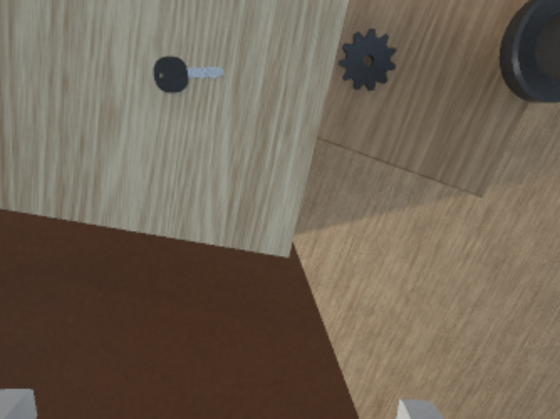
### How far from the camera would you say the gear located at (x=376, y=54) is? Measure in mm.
346 mm

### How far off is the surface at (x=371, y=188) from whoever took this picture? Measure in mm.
1259 mm

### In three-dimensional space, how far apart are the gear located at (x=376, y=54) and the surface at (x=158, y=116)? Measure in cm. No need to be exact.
19 cm

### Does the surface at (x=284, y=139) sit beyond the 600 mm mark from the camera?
no

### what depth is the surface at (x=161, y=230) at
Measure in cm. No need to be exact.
37 cm

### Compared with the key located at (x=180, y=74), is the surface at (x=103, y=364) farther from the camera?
yes

